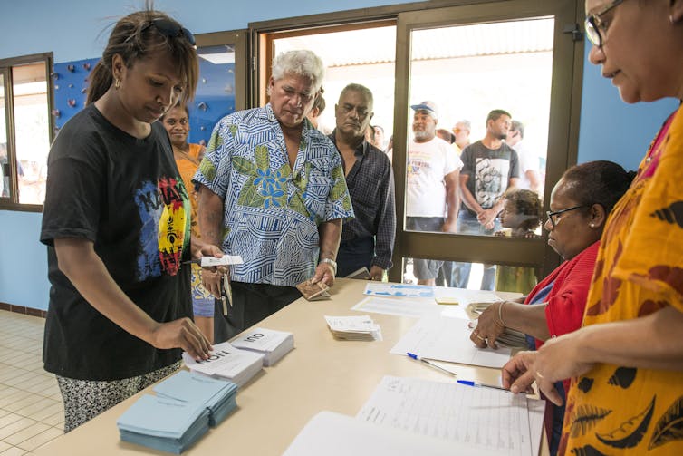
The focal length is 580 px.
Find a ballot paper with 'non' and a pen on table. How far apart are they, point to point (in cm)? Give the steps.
Ballot paper with 'non': pixel (227, 363), depth ≈ 110.3 cm
Pen on table: pixel (430, 363), depth ≈ 119.3 cm
Offset in the image plane ≈ 39.9 cm
Depth offset = 119.3 - 110.3 = 9.0 cm
Distance = sqrt(offset in the image plane^2 + depth offset^2) = sqrt(39.9^2 + 9.0^2) = 40.9 cm
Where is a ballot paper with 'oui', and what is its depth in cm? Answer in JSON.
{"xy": [266, 344], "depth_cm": 120.6}
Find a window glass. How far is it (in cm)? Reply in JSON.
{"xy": [464, 114], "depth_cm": 275.3}
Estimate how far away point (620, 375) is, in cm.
75.1
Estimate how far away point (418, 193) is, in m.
2.76
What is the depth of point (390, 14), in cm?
257.7
